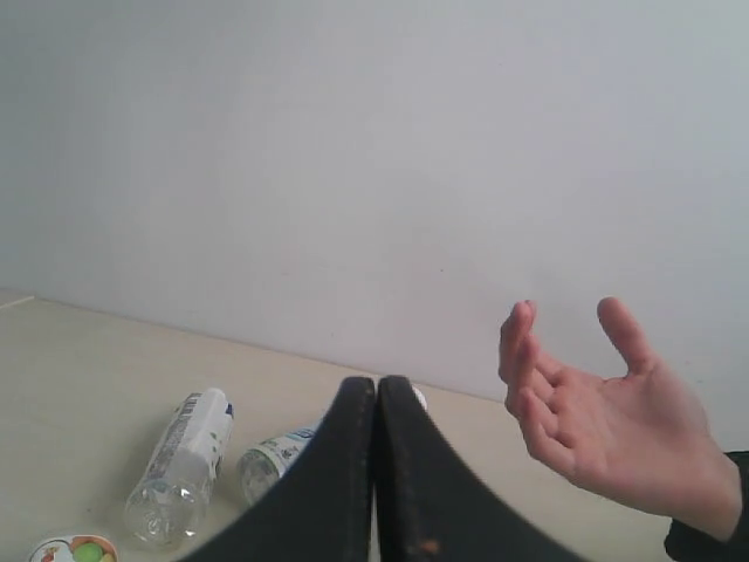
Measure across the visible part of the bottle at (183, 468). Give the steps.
True span ≈ 6.3 cm
Endpoints: (153, 452), (212, 483)
Span in the image = sqrt((212 - 153)^2 + (483 - 452)^2) = 67 px
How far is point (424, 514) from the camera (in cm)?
7.0
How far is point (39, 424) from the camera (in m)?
0.67
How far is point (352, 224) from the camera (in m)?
0.78
